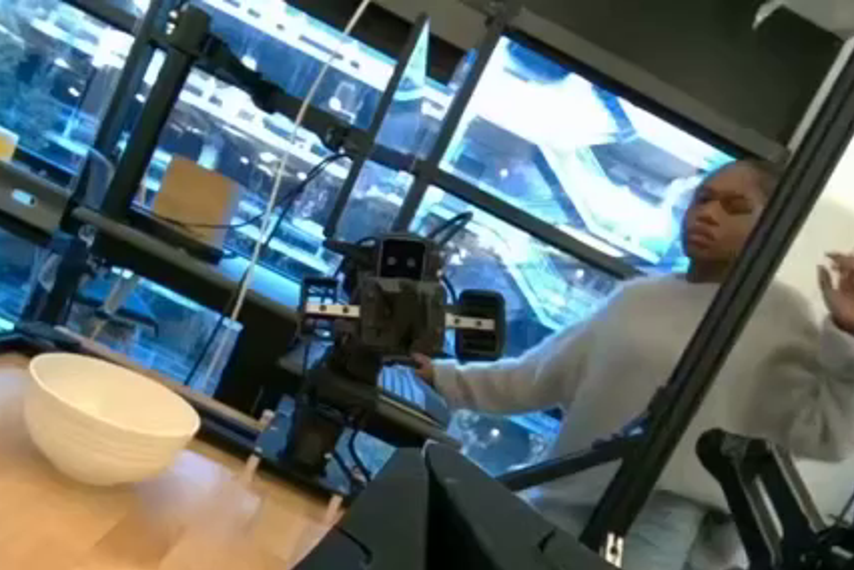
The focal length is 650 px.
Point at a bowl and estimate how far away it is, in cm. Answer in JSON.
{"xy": [91, 442], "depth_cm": 51.7}
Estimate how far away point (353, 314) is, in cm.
58.2
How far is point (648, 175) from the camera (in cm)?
307.3
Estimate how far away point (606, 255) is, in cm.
315.0
